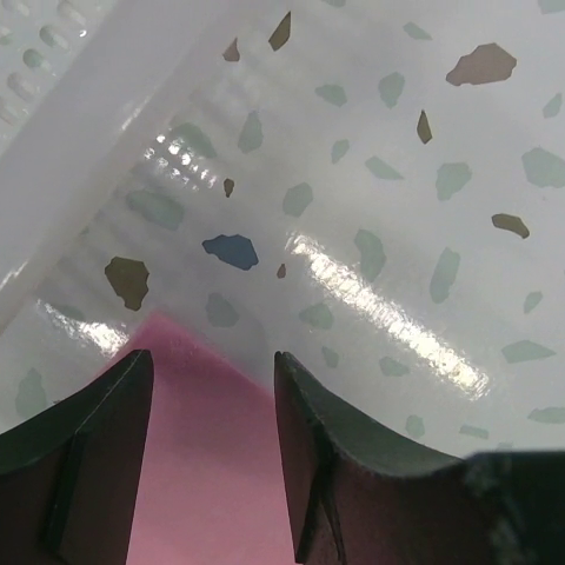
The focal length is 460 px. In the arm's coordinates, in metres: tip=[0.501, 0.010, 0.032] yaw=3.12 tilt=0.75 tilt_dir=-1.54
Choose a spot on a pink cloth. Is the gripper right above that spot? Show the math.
Pink cloth: pixel (210, 506)
Going straight down, the gripper lands at: (216, 349)
Error right in the image ≈ -0.002 m
Error up in the image ≈ -0.061 m
Image right, in the arm's axes = (cos(yaw), sin(yaw)) = (cos(3.12), sin(3.12)) = (-1.000, 0.022)
Image up, in the arm's axes = (-sin(yaw), cos(yaw)) = (-0.022, -1.000)
Move = error right × image right + error up × image up = -0.002 × (-1.000, 0.022) + (-0.061) × (-0.022, -1.000) = (0.003, 0.061) m
New position = tip + move = (0.501, 0.010) + (0.003, 0.061) = (0.504, 0.071) m
Length of the move = √(0.003² + 0.061²) = 0.061 m
Lined up (within 0.02 m)? 0.061 ≥ 0.02, so no
